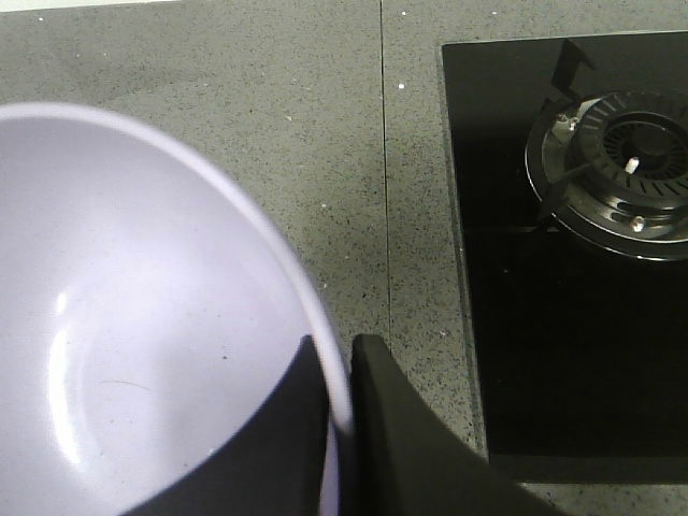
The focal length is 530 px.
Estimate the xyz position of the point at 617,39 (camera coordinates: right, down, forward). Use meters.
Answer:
(0.265, -0.195, 0.526)

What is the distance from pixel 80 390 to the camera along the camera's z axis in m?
0.167

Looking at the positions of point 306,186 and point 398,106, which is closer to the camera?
point 306,186

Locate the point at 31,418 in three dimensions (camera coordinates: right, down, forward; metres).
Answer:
(-0.094, 0.054, 0.162)

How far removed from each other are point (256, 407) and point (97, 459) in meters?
0.054

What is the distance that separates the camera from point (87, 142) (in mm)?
136

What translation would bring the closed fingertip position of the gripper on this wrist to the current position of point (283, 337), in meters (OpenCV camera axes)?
(-0.017, -0.004, 0.024)

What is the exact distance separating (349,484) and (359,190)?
0.378 metres

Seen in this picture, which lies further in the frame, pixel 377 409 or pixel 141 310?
pixel 141 310

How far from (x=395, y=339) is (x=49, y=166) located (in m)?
0.287

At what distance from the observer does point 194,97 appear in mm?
543

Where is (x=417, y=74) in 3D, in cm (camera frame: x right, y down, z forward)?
(7.2, -16.3, 53.1)

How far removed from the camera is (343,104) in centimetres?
51.9

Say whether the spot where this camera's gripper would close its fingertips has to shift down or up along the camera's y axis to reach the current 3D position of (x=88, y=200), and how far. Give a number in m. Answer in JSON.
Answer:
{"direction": "up", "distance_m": 0.041}

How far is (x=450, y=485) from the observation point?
0.065 meters

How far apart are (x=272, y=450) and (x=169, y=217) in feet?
0.314

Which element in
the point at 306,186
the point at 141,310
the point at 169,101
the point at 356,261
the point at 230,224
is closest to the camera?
the point at 230,224

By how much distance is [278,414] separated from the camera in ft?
0.273

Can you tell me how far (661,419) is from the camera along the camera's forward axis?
346 mm

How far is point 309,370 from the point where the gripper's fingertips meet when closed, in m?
0.024

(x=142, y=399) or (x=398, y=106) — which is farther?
(x=398, y=106)

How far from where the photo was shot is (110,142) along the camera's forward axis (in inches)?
5.31

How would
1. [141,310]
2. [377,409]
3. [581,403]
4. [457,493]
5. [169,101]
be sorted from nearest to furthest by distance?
1. [457,493]
2. [377,409]
3. [141,310]
4. [581,403]
5. [169,101]

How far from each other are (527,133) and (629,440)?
0.843 feet

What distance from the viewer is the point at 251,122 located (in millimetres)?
518

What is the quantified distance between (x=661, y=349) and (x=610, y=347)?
3.4 centimetres

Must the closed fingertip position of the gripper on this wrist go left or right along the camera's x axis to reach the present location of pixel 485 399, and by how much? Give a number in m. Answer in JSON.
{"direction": "right", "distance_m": 0.094}
